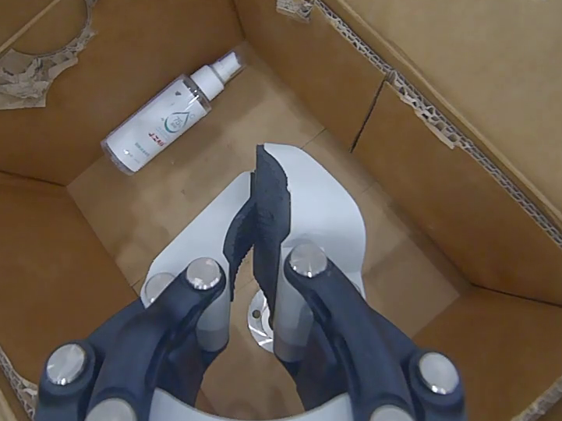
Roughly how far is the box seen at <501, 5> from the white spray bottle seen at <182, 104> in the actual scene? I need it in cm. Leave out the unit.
23.8
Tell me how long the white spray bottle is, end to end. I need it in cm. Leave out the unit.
13.8
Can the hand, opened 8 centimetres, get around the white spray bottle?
yes
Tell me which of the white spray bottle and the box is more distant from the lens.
white spray bottle
